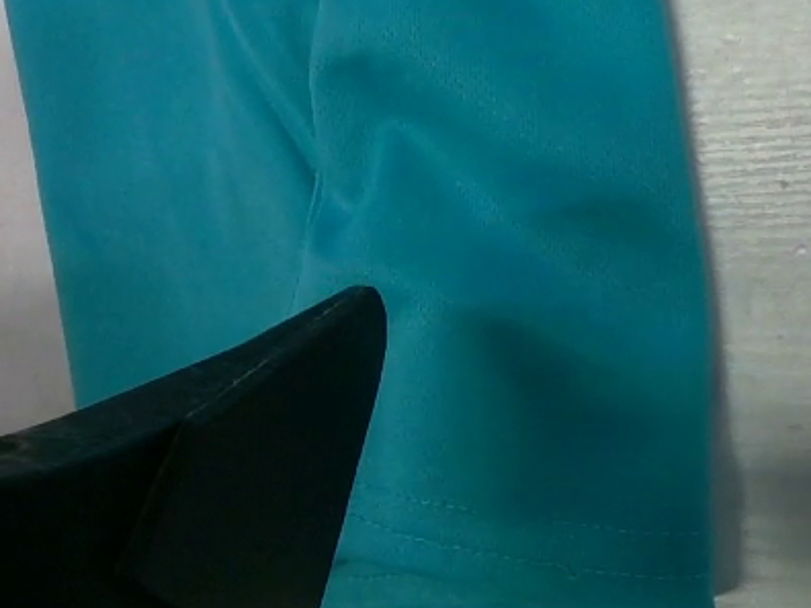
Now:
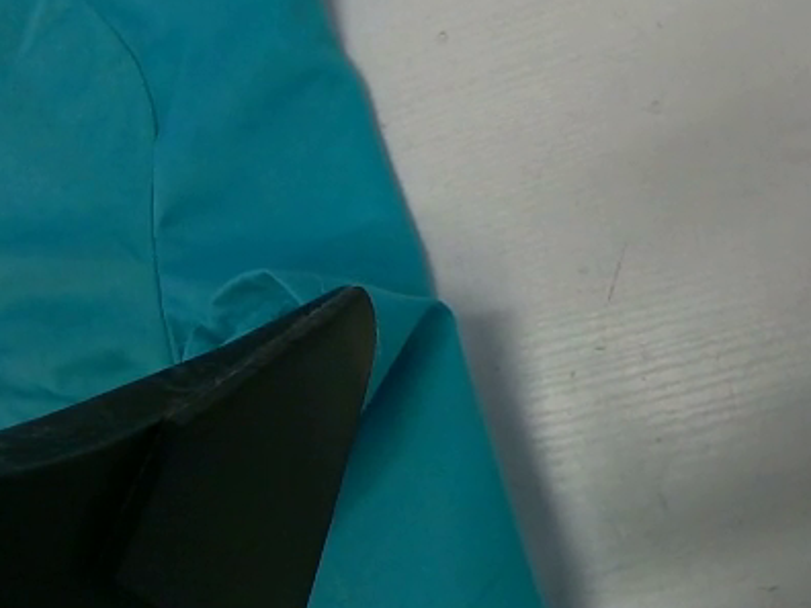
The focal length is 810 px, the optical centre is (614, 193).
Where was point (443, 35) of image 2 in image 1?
out of view
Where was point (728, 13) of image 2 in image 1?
out of view
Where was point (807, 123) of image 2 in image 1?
out of view
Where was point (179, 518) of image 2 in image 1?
on the gripper
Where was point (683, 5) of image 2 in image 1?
out of view
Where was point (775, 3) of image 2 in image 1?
out of view
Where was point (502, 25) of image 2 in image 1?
out of view
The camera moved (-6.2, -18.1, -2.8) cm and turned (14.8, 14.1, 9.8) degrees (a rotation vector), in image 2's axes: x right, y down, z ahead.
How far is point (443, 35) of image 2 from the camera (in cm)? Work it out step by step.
In image 1: out of view, so can't triangulate
Estimated depth ≈ 29.7 cm
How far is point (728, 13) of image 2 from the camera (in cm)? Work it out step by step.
In image 1: out of view, so can't triangulate
Estimated depth ≈ 28.0 cm
